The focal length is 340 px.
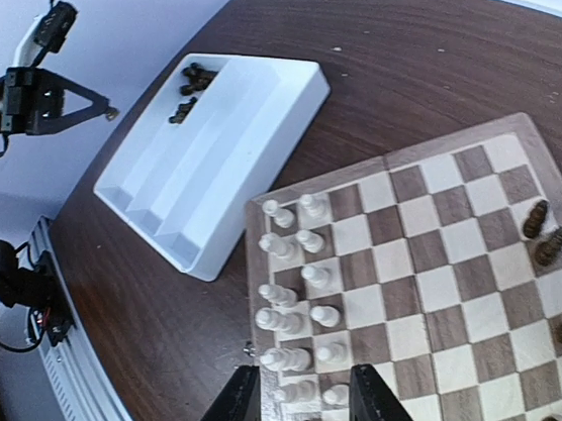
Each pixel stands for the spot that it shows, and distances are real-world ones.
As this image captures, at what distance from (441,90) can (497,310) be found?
23.2 centimetres

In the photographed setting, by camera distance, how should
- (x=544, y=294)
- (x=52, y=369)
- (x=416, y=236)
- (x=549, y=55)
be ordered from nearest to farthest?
(x=544, y=294) < (x=416, y=236) < (x=549, y=55) < (x=52, y=369)

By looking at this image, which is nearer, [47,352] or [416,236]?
[416,236]

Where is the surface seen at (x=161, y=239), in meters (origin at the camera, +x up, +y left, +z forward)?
(-0.035, 0.141, 0.387)

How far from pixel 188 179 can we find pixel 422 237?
0.897 feet

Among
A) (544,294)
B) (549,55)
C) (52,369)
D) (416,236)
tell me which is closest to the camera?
(544,294)

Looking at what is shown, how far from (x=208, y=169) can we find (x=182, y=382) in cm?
24.9

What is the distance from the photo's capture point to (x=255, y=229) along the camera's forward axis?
322 mm

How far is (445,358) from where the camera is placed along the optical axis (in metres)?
0.20

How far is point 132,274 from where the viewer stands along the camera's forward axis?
1.347 feet

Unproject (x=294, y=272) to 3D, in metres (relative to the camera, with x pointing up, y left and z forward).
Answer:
(-0.052, -0.011, 0.286)

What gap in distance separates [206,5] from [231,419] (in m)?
0.83

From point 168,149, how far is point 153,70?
1.124ft

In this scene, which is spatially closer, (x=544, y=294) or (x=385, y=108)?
(x=544, y=294)

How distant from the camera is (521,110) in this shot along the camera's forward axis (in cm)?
26.8

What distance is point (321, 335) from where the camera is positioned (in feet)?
0.83

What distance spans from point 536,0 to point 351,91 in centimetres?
30.2

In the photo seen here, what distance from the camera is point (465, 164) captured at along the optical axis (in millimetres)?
253

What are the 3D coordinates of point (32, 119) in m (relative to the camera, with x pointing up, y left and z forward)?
(0.087, 0.248, 0.272)

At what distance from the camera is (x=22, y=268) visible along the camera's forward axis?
450mm

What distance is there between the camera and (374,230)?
0.27m

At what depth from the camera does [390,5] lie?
0.41m
